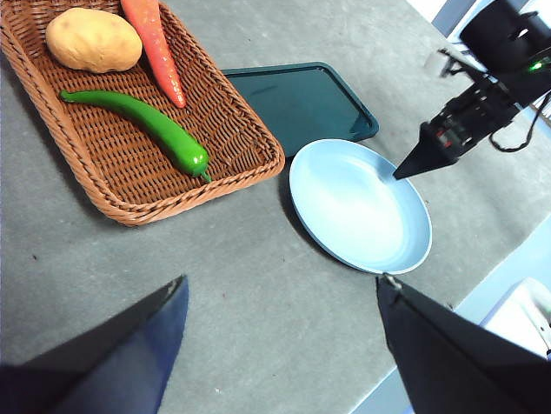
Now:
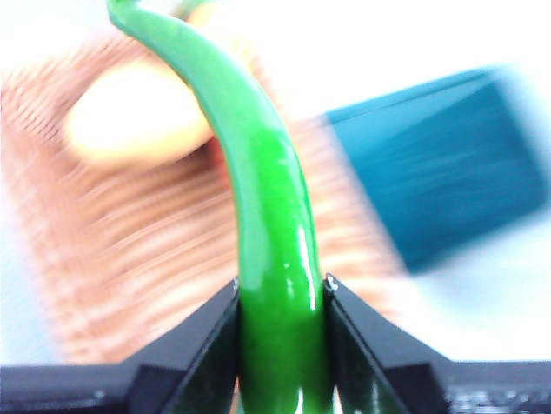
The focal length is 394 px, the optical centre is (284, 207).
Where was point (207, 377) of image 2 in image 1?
on the gripper
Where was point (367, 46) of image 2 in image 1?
[254, 41]
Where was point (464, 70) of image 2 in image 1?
[317, 61]
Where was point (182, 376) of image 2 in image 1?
on the gripper
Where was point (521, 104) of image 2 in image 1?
[354, 83]
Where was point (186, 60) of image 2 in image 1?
out of view
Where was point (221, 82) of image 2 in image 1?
out of view
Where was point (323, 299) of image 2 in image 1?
moved
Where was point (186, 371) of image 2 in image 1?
on the gripper
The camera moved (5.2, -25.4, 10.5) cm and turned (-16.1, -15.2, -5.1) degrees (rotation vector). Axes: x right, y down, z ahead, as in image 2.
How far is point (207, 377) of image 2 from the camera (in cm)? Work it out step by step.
Match in image 1: it moves with the camera, so can't triangulate
Estimated depth: about 9.2 cm
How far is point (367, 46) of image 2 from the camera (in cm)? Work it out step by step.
Match in image 1: (254, 41)
Lens distortion: small
Without the rotation = (254, 41) rotated by (16.1, 15.2, 5.1) degrees = (388, -115)
Shift in y = -115 - 46 = -161 px
Pixels from centre = -115 - 207 = -322 px
Depth = (focal length * move down - pixels from centre * move ahead) / shift = (394 * (-25.4) - (-322) * 10.5) / (-161) = (-10007.6 - (-3381)) / (-161) = -6626.6 / (-161) = 41.2 cm
